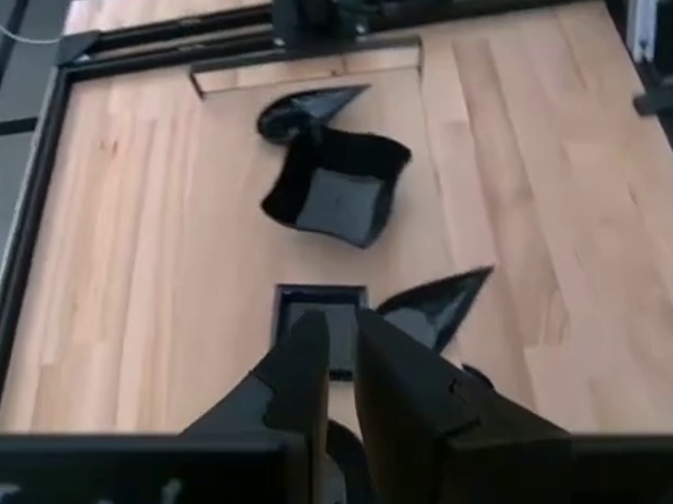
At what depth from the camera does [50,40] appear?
81.85 inches

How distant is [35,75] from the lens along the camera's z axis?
199.5 cm

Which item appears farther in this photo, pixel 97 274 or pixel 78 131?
pixel 78 131

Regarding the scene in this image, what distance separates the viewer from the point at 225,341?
1.686 feet

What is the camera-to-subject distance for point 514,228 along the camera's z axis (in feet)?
1.782

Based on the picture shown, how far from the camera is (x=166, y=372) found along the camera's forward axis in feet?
1.655

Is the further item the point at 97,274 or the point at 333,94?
the point at 97,274

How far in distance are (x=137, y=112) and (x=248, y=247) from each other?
0.894 ft

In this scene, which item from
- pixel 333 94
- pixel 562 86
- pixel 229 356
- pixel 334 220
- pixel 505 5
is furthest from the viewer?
pixel 505 5

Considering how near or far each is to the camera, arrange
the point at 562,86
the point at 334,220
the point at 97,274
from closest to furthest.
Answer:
1. the point at 334,220
2. the point at 97,274
3. the point at 562,86

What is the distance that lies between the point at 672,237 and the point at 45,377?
644 millimetres

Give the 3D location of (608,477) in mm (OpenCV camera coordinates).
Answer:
(19, 16, 37)

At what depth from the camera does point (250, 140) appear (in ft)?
2.061

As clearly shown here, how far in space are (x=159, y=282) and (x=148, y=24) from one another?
16.13 inches

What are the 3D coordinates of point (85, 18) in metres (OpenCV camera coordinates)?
(-0.391, -0.364, 0.763)

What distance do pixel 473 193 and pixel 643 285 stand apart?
0.180m

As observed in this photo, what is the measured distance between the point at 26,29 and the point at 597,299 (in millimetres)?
2504

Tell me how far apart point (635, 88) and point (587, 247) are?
21.9 centimetres

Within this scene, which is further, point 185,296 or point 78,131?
point 78,131

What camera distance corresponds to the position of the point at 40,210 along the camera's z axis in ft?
2.000

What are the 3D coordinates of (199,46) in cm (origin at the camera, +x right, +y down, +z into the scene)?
(-19.0, -28.4, 69.6)

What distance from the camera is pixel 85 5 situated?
0.778 m

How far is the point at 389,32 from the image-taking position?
2.256ft
